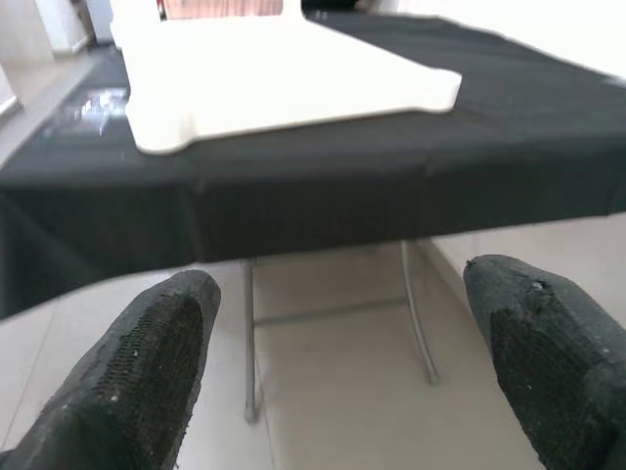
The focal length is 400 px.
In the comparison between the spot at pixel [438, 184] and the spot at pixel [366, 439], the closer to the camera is the spot at pixel [438, 184].
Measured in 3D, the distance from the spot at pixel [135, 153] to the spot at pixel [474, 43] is 76.5cm.
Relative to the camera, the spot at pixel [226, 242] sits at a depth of 34.7cm.
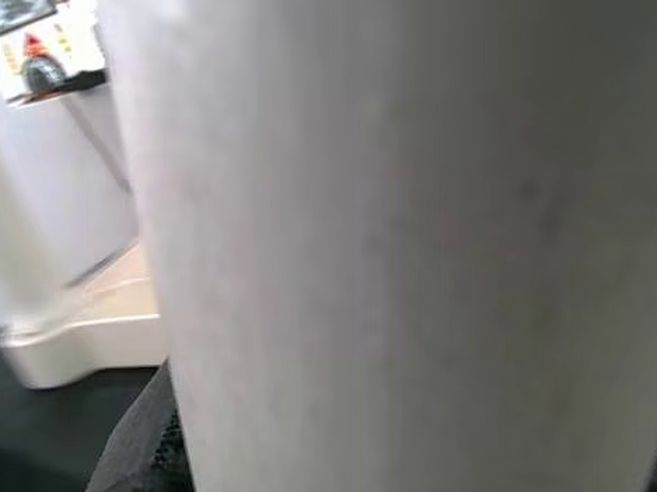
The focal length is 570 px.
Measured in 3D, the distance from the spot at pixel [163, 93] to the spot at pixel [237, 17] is 1.1cm.
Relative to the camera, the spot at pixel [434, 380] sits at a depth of 5.4cm.
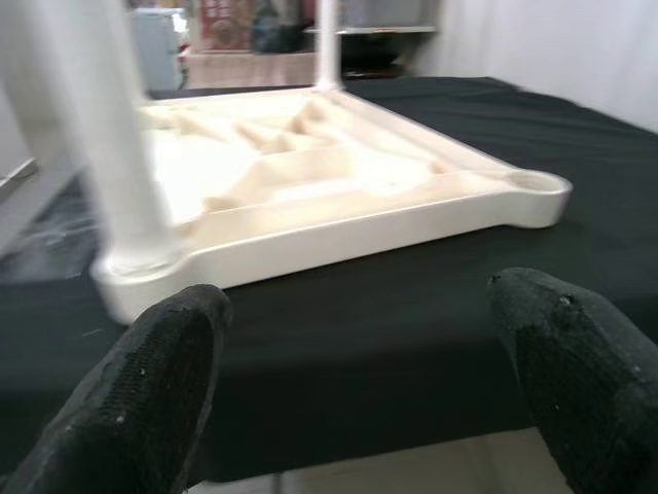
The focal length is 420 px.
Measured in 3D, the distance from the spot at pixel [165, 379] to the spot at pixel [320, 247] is 20.8cm.
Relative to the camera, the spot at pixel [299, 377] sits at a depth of 22.4cm.
